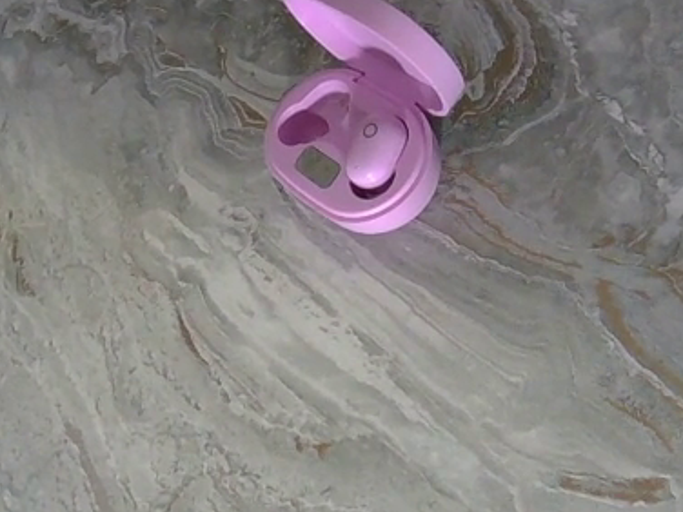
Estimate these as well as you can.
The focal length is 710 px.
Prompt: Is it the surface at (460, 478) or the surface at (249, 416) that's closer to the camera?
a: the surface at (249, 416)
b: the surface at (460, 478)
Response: b

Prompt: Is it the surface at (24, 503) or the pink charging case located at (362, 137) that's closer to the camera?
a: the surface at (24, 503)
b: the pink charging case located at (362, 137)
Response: b

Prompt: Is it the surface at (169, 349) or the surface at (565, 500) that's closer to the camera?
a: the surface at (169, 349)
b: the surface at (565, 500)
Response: b

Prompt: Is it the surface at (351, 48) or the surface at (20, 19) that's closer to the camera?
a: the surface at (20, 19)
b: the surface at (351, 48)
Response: b

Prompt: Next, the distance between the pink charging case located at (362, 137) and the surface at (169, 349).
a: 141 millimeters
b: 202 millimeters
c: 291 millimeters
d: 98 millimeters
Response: d

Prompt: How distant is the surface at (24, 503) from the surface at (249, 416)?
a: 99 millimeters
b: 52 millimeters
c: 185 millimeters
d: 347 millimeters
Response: a

